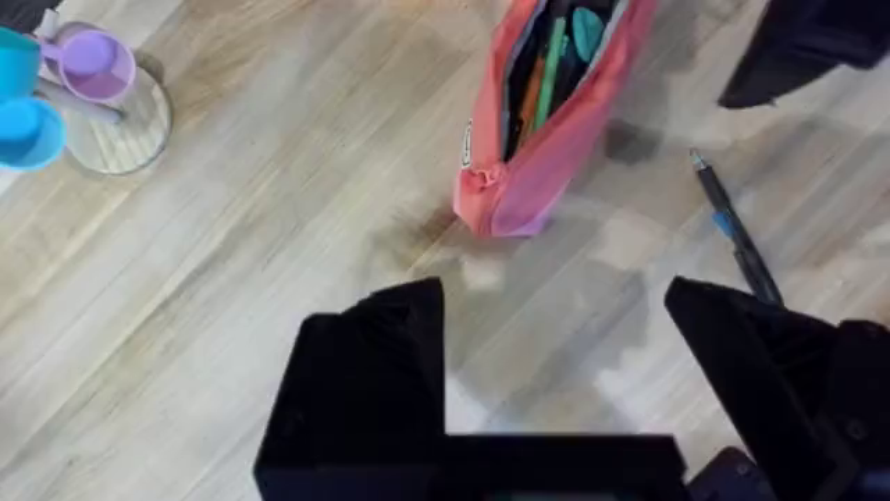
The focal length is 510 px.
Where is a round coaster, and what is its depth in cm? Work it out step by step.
Pixel: (113, 148)
Edge pixels: (74, 156), (168, 102)
Size in the image = √((168 - 74)² + (156 - 102)²) = 108 px
Real size ≈ 10.0 cm
Depth = focal length · real size / size in the image = 510 · 10.0 / 108 = 47.2 cm
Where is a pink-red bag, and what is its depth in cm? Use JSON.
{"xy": [508, 194], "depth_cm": 35.4}
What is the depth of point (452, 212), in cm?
43.7
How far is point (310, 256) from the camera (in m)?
0.446
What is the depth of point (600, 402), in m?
0.424
